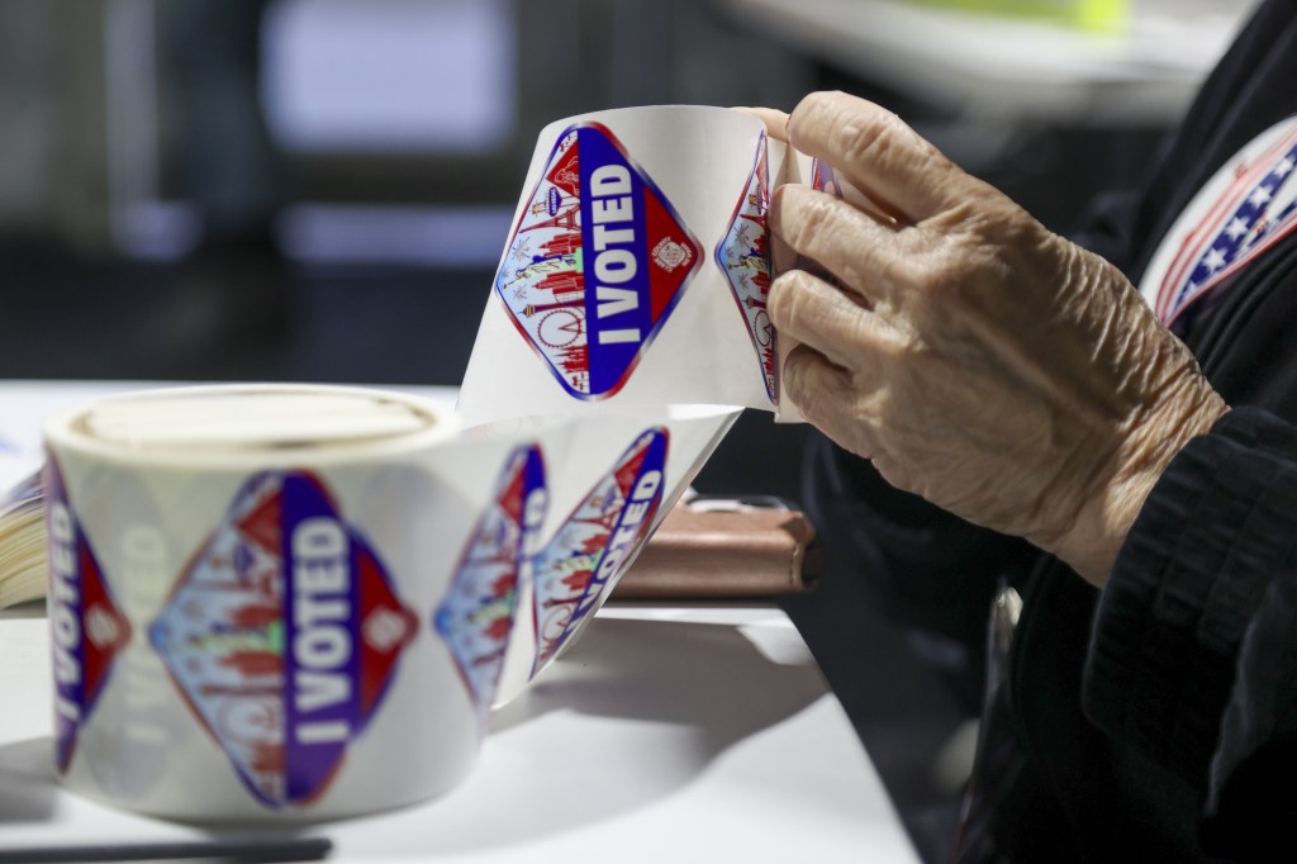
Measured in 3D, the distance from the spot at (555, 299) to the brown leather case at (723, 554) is 10.3 cm.
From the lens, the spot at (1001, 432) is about 70.4 cm away.
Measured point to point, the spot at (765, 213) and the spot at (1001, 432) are 10.2 cm apart.
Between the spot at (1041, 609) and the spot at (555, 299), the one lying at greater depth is the spot at (1041, 609).
